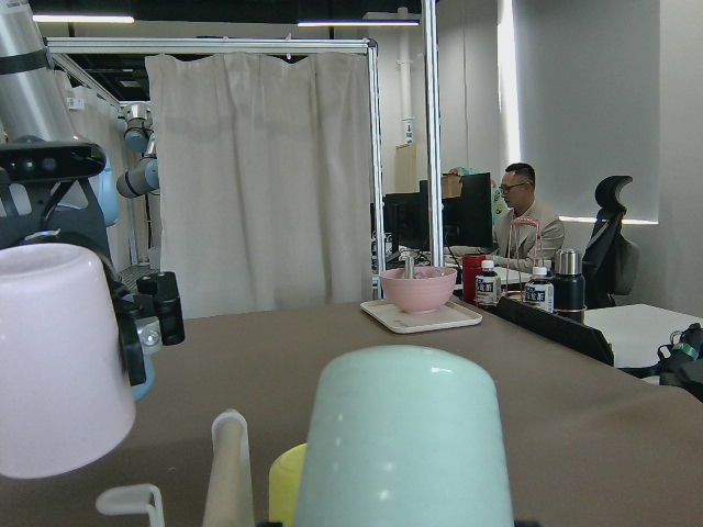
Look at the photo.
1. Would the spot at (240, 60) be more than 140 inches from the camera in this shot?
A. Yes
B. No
B.
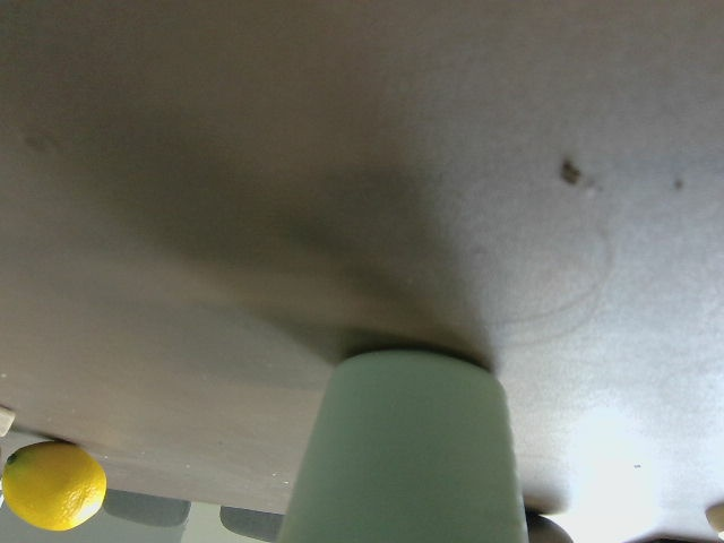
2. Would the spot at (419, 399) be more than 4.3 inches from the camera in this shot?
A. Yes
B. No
A.
